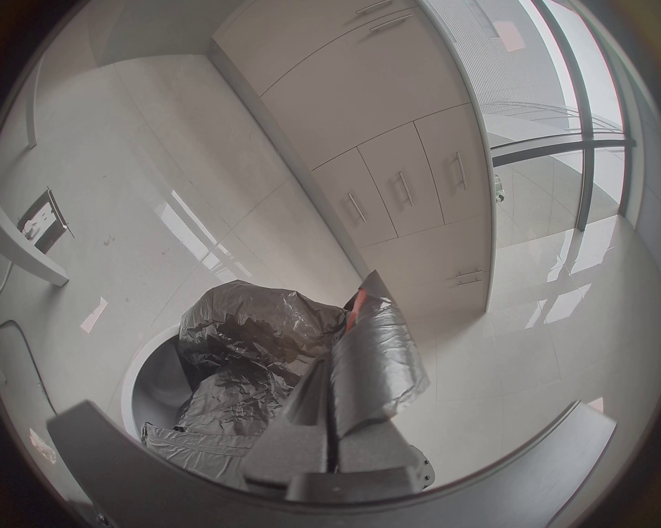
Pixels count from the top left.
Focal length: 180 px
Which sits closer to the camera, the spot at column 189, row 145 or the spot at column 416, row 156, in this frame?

The spot at column 189, row 145

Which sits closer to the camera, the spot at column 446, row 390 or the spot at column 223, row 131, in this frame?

The spot at column 223, row 131

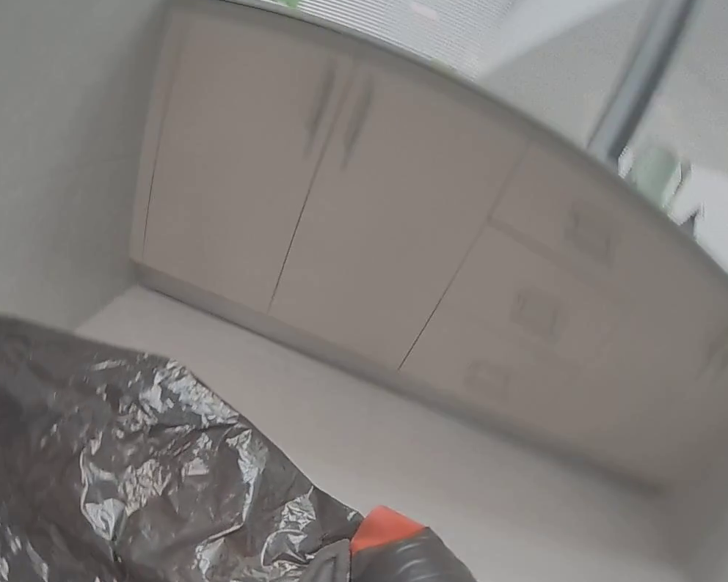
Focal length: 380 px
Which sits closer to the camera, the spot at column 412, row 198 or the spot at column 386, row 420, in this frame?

The spot at column 412, row 198

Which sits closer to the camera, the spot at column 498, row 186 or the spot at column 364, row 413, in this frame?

The spot at column 498, row 186

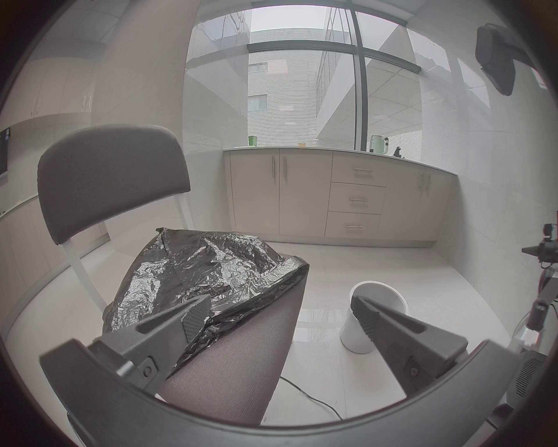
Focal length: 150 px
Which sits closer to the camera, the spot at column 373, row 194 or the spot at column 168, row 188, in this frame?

The spot at column 168, row 188

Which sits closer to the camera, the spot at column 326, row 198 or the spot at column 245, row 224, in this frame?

The spot at column 326, row 198

